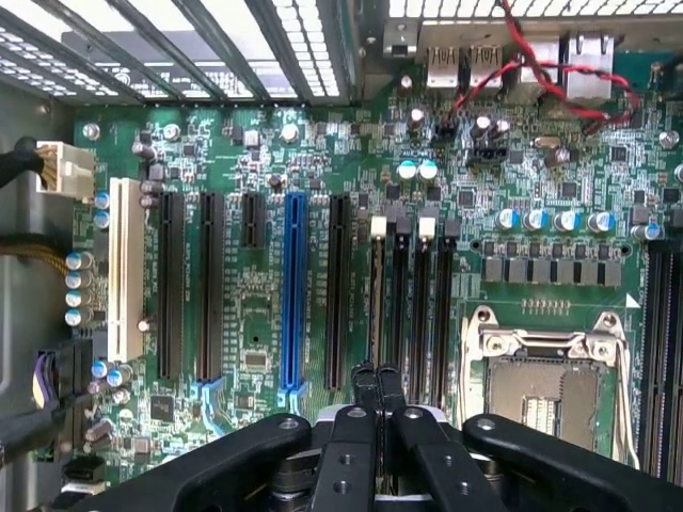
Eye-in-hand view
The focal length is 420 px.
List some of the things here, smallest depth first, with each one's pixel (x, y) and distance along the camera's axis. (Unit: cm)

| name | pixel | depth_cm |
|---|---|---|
| white power connector | [75, 166] | 19.0 |
| green motherboard | [506, 257] | 19.1 |

